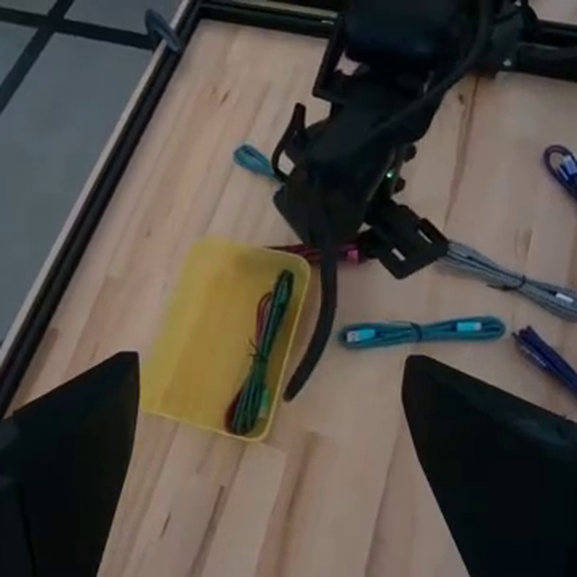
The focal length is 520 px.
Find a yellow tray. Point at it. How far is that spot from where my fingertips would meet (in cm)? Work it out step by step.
Where the fingertips would meet: at (282, 384), depth ≈ 11.0 cm
Yellow tray: at (201, 359), depth ≈ 55.0 cm
Forward = object depth - fingertip depth = 55.0 - 11.0 = 44.0 cm
Right of the fingertips ≈ -4.5 cm
Down from the fingertips ≈ 5.1 cm
Total distance = √(forward² + right² + down²) = √(44.0² + (-4.5)² + 5.1²) = 44.5 cm
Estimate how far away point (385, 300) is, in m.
0.560
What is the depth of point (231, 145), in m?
0.657
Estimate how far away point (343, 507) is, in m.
0.485
